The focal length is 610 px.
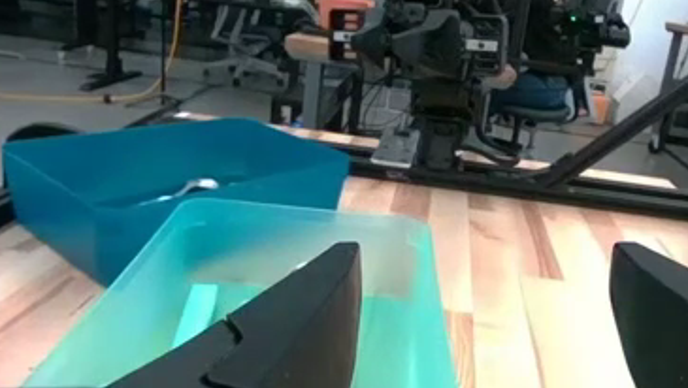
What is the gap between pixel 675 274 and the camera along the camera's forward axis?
0.08m

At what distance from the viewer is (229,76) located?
478.1 centimetres

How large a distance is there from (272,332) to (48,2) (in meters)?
5.69

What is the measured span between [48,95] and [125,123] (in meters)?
0.78

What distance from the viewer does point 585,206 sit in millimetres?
724

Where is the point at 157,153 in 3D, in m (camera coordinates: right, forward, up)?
(-0.181, 0.632, 0.041)

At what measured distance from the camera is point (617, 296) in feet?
0.32

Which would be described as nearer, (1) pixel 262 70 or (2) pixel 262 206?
(2) pixel 262 206

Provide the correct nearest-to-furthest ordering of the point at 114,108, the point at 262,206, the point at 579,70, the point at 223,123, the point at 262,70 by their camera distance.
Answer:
the point at 262,206, the point at 223,123, the point at 579,70, the point at 114,108, the point at 262,70

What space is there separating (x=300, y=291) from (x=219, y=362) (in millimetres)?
21

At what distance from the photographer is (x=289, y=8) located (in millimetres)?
3573

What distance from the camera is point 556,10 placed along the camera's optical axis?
195.4 centimetres

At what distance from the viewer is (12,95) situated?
396.9cm

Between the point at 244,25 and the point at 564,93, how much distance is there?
10.929ft

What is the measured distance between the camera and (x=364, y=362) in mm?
406

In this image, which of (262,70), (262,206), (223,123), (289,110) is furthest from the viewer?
(262,70)

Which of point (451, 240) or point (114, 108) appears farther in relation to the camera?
point (114, 108)

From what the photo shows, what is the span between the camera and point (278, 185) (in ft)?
1.72

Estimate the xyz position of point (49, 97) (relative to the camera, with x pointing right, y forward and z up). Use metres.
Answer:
(-1.770, 3.966, 0.598)

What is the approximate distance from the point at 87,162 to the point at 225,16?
4624 millimetres

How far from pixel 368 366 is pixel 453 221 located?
11.06 inches

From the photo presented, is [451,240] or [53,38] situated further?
[53,38]

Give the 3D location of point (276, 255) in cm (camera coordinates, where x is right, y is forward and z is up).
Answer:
(-4.9, 47.8, -4.6)
